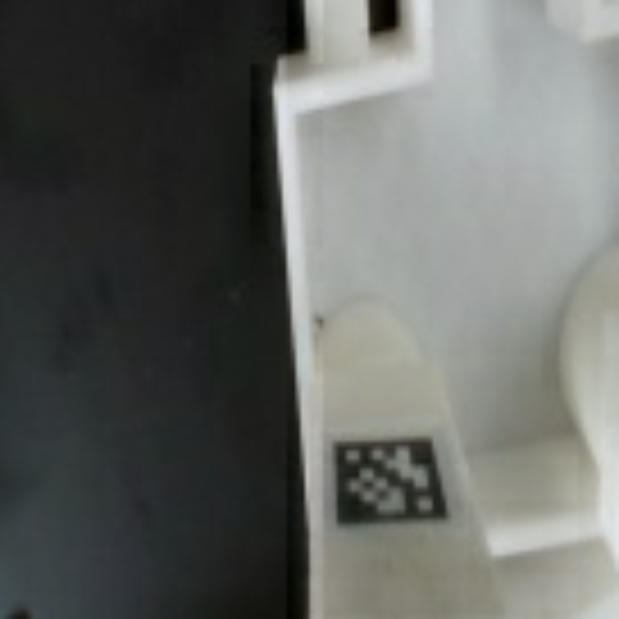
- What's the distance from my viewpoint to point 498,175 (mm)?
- ~187 millimetres
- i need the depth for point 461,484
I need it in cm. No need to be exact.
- ~13 centimetres
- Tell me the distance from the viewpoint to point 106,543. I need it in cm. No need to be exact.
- ~21 centimetres
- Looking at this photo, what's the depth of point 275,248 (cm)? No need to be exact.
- ~19 centimetres
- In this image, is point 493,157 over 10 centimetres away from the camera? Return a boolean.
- true
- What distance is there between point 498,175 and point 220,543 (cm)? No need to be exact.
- ~10 centimetres
